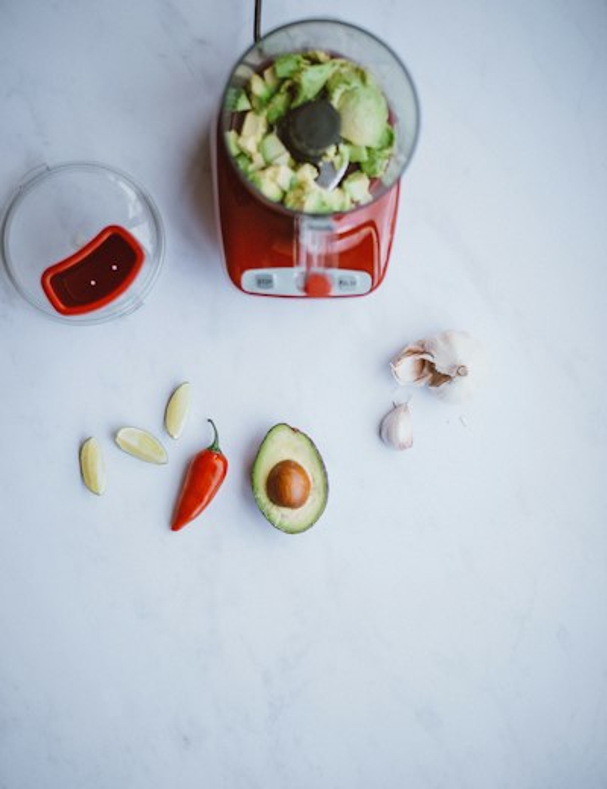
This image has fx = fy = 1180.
Question: What depth does the camera see the point at (361,363) at? I need it in mm. Leave out the unit.
Answer: 1124

Question: What depth does the camera see the lime wedge near (178,410) at? I need it in mm. Leave out the unit.
Answer: 1111

Question: What depth does the camera see the avocado half at? I need it in mm. Leave out the unit.
Answer: 1110

Question: What depth does the camera see the red chili pepper at? I need it in mm. Leave out the unit.
Answer: 1104

Question: What depth does the camera see the chopped avocado in bowl at? I need it in mm. Leave out the unit.
Answer: 933

Question: What depth does the camera see the point at (489,336) at? I need it in mm. Leave out the unit.
Answer: 1132

Question: Depth to the point at (307,548), please. I need it in mm. Leave out the unit.
Answer: 1130

